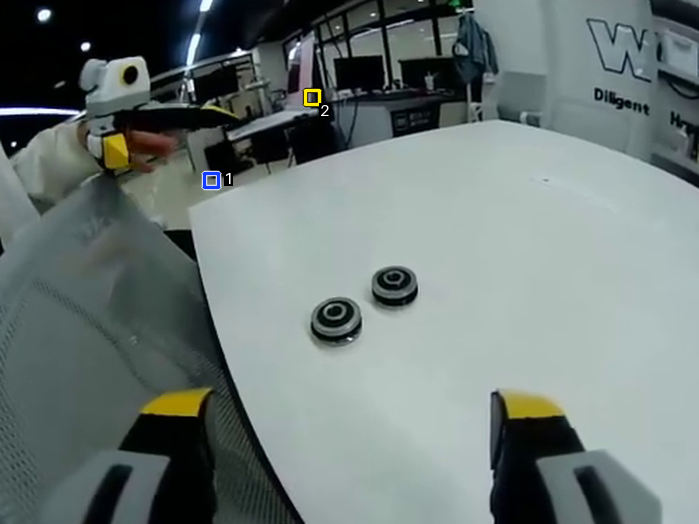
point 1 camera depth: 334.1 cm
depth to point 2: 74.3 cm
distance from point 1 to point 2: 311.4 cm
